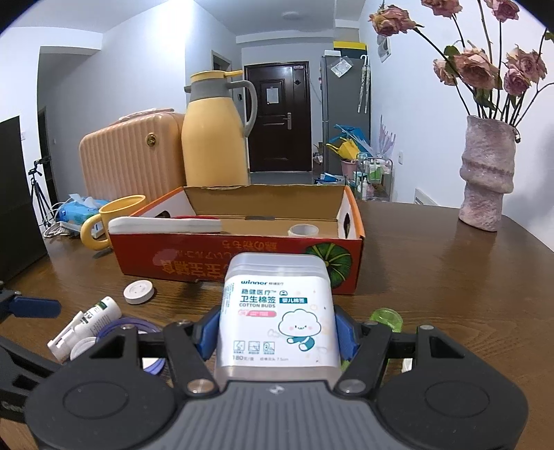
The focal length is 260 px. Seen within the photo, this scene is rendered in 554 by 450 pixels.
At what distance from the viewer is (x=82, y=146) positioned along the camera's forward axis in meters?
0.48

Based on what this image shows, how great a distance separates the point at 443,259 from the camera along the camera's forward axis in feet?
1.10

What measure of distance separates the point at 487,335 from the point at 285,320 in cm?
23.7

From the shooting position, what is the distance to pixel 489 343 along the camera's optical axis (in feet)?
0.60

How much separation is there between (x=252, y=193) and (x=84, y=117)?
3672 mm

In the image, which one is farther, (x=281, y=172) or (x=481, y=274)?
(x=281, y=172)

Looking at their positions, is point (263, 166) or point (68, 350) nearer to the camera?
point (68, 350)

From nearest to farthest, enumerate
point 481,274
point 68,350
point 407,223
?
1. point 68,350
2. point 481,274
3. point 407,223

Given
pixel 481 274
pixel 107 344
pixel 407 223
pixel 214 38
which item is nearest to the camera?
pixel 107 344

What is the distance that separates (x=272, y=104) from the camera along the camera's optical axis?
157.03 inches

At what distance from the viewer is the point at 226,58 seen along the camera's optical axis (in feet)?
10.17

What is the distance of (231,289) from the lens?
0.13m

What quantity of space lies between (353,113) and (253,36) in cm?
259.1

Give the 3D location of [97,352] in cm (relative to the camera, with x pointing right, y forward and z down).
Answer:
(-5.7, 6.2, 3.3)

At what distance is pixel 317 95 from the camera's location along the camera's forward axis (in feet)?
12.37

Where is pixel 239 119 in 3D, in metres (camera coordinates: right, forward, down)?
(-0.080, 0.482, -0.271)

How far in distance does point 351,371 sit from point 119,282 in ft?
1.15

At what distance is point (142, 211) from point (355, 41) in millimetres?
3719

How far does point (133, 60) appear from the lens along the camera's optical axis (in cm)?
204.9

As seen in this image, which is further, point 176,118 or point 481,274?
point 176,118

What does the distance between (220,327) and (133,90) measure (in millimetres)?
3291

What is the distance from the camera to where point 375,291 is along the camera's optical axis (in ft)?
0.92

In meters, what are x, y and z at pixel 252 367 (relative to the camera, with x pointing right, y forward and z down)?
(-0.010, 0.096, 0.047)
